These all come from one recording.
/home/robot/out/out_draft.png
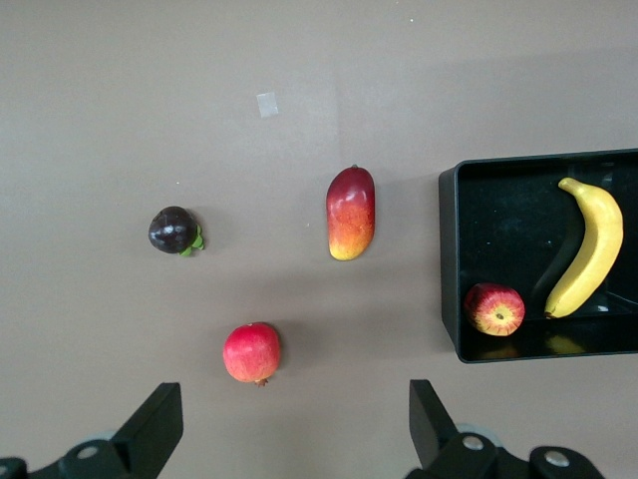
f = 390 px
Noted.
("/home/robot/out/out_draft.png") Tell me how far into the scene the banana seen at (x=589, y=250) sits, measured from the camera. ~510 millimeters
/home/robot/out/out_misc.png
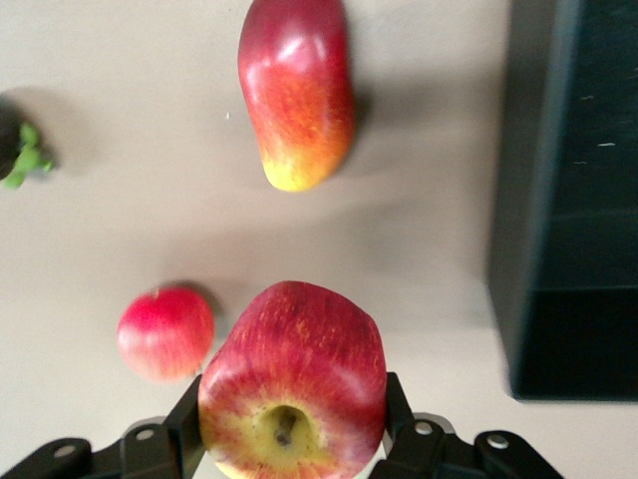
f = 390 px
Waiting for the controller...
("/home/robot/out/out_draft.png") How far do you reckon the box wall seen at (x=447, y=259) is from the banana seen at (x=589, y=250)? ~197 millimeters
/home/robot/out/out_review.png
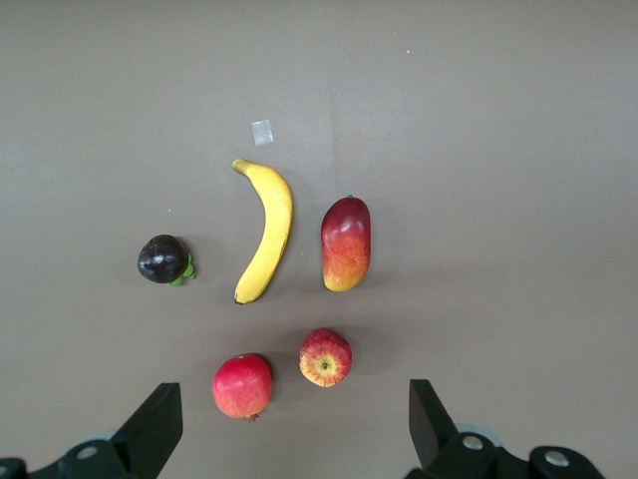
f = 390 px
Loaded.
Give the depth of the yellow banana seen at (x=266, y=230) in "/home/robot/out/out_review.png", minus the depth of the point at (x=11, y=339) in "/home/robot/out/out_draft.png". -83 millimeters
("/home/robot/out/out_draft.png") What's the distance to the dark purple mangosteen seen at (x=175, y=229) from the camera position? ~491 millimeters
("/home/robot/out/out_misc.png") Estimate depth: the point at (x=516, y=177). ~212 millimeters
